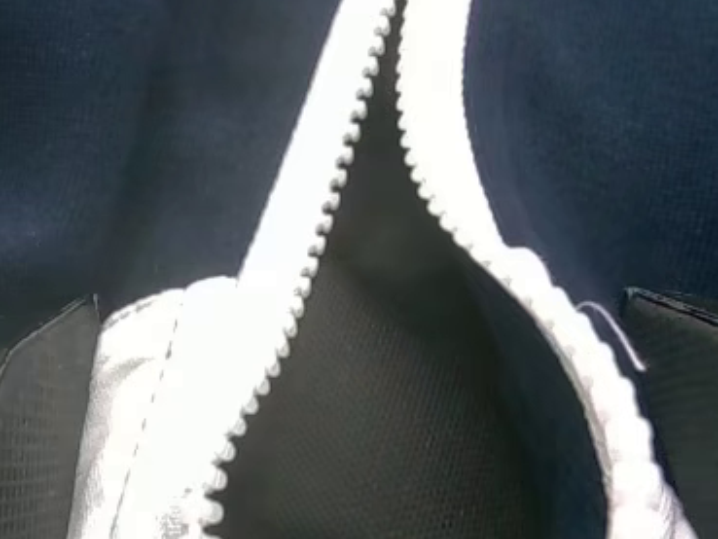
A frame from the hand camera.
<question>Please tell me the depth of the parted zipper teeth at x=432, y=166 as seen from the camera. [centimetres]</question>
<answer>I'd estimate 10.6 centimetres.</answer>
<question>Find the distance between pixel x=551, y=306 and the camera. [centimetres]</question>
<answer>9.1 centimetres, roughly.</answer>
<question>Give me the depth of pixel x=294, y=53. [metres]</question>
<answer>Maybe 0.121 metres.</answer>
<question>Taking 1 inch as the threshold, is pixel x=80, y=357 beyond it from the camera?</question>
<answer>yes</answer>
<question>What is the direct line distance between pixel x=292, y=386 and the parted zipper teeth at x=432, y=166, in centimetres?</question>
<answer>Just about 3.5 centimetres.</answer>
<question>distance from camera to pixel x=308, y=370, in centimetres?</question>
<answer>Pixel x=308, y=370 sits about 10.5 centimetres away.</answer>
